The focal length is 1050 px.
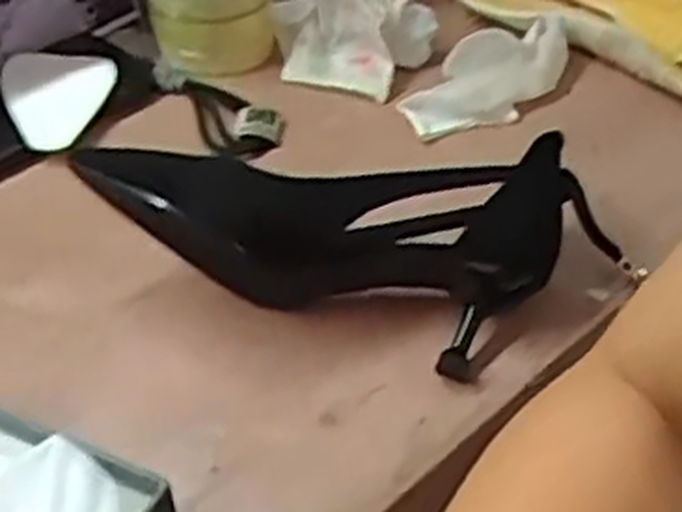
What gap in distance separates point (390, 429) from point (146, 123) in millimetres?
316

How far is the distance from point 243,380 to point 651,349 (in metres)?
0.25

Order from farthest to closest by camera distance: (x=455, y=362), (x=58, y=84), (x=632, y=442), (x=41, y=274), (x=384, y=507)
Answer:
1. (x=58, y=84)
2. (x=41, y=274)
3. (x=455, y=362)
4. (x=384, y=507)
5. (x=632, y=442)

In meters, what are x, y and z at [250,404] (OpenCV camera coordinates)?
(-0.045, 0.074, 0.524)

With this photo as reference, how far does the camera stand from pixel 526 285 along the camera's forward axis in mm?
544

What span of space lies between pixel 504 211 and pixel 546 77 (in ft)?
0.67

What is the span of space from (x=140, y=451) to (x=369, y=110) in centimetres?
30.9

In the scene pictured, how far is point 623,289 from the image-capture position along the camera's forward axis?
0.58 meters

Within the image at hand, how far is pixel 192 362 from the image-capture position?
54.1 cm

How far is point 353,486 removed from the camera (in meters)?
0.48

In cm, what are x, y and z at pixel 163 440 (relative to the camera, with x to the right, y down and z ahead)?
(-8.3, 8.7, 50.1)

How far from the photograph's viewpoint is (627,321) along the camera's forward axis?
35.0cm

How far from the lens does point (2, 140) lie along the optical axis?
713mm

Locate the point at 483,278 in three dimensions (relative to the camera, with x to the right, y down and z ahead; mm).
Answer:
(75, 12, 549)

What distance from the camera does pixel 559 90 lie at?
0.72m

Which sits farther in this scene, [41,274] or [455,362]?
[41,274]

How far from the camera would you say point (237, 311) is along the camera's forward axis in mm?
567

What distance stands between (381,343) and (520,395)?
0.256 ft

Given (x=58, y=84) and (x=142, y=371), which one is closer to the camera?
(x=142, y=371)

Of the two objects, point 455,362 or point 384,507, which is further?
point 455,362

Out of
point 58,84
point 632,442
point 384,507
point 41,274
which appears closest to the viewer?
point 632,442

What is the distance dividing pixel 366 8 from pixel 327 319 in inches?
10.38

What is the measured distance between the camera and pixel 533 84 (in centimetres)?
70.6
